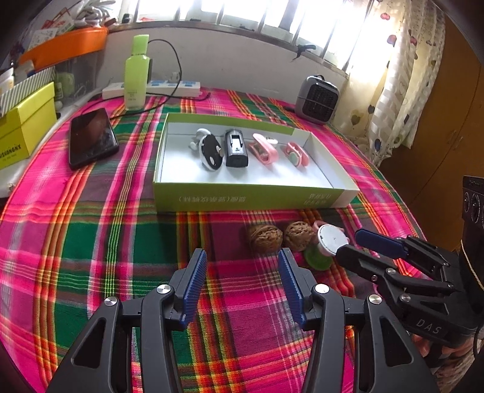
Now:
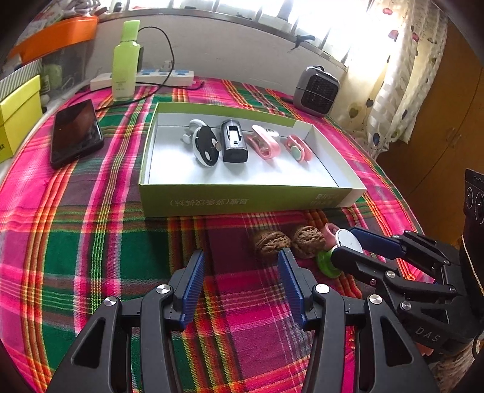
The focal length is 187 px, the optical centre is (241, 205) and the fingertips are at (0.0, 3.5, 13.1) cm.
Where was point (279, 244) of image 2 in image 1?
[270, 236]
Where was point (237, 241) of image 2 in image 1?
[236, 233]
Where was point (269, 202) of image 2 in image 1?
[266, 201]
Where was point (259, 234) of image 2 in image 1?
[254, 227]
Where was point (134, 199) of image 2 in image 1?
[148, 197]
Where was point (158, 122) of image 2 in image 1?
[168, 131]
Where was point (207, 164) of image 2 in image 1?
[212, 168]
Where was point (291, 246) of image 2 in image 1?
[284, 239]
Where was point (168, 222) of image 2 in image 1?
[177, 216]
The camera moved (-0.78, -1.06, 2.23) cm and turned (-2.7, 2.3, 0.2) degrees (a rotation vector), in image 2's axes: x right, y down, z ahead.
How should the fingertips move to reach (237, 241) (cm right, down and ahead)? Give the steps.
In image 1: (236, 233)
Lens distortion: small
With the camera's turn undone = (236, 233) rotated by (2.7, -2.3, -0.2) degrees = (229, 224)
Disparity in y = 224 - 241 = -17 px
Pixels from centre = 224 - 205 = 19 px
Depth = (focal length × move down - pixels from centre × move ahead) / disparity = (187 × (-1.06) - 19 × 2.23) / (-17) = (-198.22 - 42.37) / (-17) = -240.59 / (-17) = 14.2 cm
Right of the camera = (x - centre x) × depth / focal length = (237 - 241) × 14.2 / 187 = -0.3 cm
Down from the camera = (y - centre y) × depth / focal length = (241 - 205) × 14.2 / 187 = 2.7 cm
Offset = (right, down, depth) - fingertips = (-0.3, 2.7, 14.2) - (0.0, 3.5, 13.1) = (-0.3, -0.8, 1.1) cm
Between the fingers? maybe
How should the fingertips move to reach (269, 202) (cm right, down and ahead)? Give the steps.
In image 1: (266, 201)
Lens distortion: small
With the camera's turn undone = (266, 201) rotated by (2.7, -2.3, -0.2) degrees = (258, 192)
Disparity in x = 258 - 269 = -11 px
Pixels from centre = 258 - 241 = 17 px
Depth = (focal length × move right - pixels from centre × move ahead) / disparity = (187 × (-0.78) - 17 × 2.23) / (-11) = (-145.86 - 37.91) / (-11) = -183.77 / (-11) = 16.7 cm
Right of the camera = (x - centre x) × depth / focal length = (269 - 241) × 16.7 / 187 = 2.5 cm
Down from the camera = (y - centre y) × depth / focal length = (202 - 205) × 16.7 / 187 = -0.3 cm
Offset = (right, down, depth) - fingertips = (2.5, -0.3, 16.7) - (0.0, 3.5, 13.1) = (2.5, -3.8, 3.6) cm
Between the fingers? no
